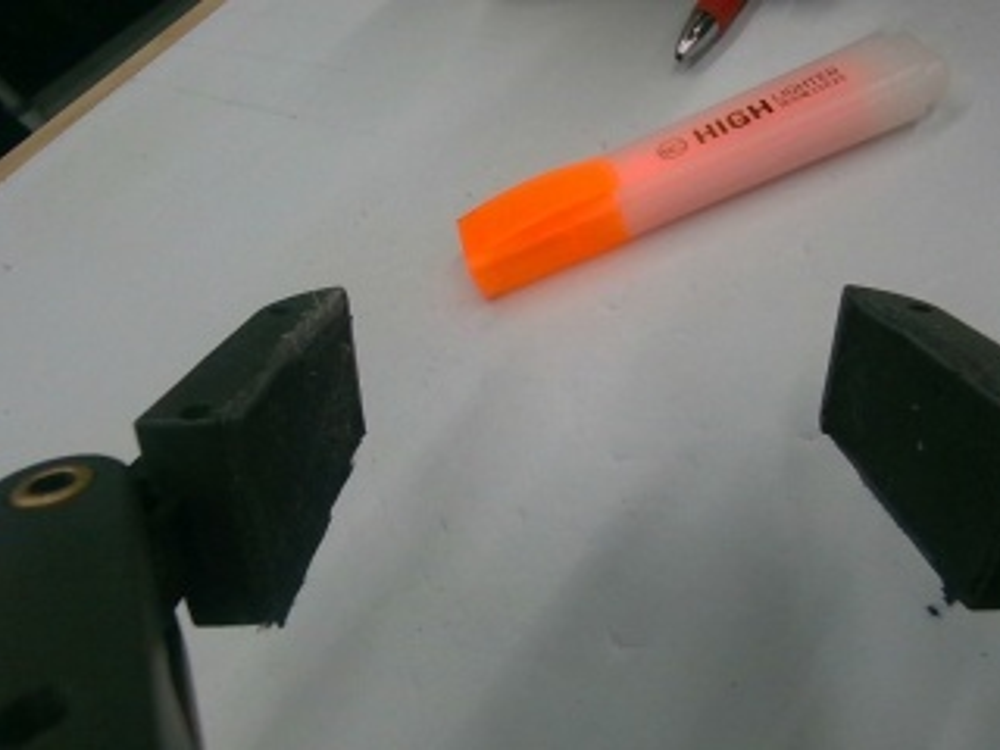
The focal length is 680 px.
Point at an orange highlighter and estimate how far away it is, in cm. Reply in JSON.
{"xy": [701, 154], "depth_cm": 16.1}
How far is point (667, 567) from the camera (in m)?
0.12
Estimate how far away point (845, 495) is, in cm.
11.9
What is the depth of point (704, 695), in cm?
10.8
